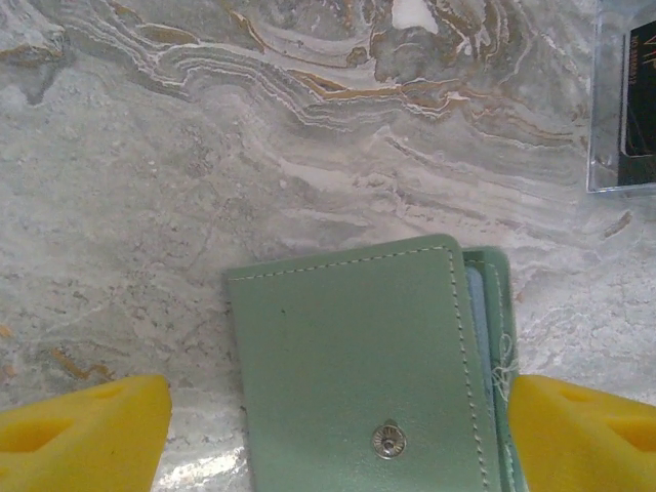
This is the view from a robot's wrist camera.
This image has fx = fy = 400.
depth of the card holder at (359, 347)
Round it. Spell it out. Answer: eleven centimetres
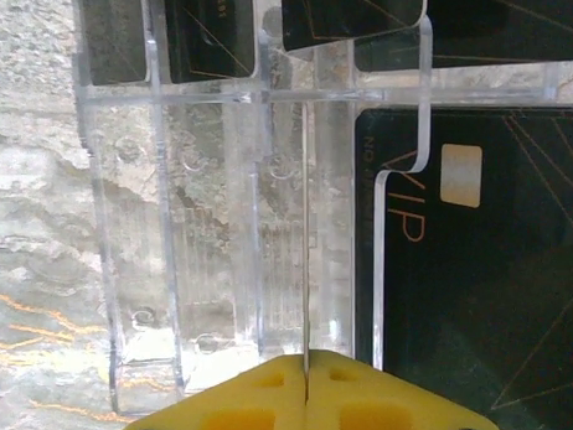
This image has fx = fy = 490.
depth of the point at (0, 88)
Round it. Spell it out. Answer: sixteen centimetres
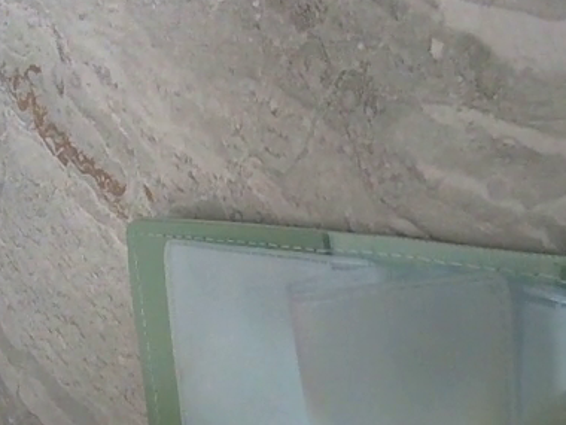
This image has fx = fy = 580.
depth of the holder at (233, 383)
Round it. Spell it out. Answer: fourteen centimetres
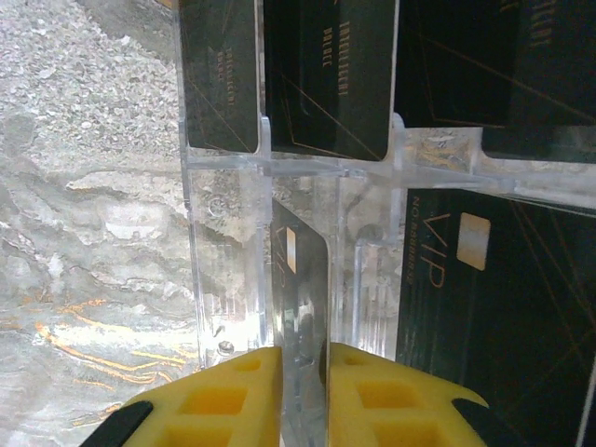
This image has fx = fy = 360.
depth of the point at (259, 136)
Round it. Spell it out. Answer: nine centimetres
